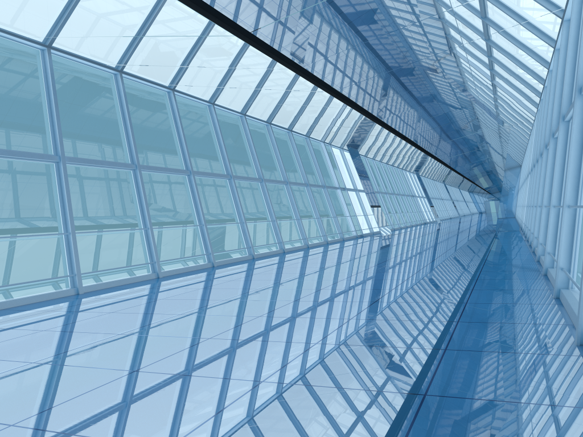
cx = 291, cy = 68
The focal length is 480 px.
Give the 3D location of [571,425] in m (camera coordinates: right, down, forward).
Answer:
(1.28, 1.64, 2.21)

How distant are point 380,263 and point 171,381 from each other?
743 centimetres

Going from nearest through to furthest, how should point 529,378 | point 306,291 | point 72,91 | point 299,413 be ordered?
1. point 299,413
2. point 529,378
3. point 306,291
4. point 72,91

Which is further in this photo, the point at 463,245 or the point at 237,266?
the point at 463,245

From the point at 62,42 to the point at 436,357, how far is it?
8.10m

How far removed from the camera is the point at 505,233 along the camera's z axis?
18.7m

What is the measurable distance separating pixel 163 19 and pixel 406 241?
44.3ft

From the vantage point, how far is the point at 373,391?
2773mm

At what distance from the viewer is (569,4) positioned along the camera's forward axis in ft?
28.9

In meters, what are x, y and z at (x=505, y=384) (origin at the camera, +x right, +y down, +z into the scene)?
(1.23, 1.81, 2.76)

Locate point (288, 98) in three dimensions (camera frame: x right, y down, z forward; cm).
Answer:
(-8, 74, 1194)

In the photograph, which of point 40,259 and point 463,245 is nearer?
point 463,245

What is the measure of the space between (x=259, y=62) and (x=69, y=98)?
4862 centimetres

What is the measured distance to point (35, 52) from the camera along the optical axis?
176 ft

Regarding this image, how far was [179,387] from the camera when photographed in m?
3.03

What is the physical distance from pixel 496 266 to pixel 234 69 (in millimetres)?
5849

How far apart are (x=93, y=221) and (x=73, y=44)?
139 ft

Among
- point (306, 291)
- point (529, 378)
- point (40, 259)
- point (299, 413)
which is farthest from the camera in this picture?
point (40, 259)

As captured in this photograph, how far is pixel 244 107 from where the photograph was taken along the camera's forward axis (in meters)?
14.7

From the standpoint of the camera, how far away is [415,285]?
21.9ft

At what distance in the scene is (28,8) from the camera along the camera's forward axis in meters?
6.96

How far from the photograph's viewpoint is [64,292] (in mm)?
7527

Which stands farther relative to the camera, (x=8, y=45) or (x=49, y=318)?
(x=8, y=45)
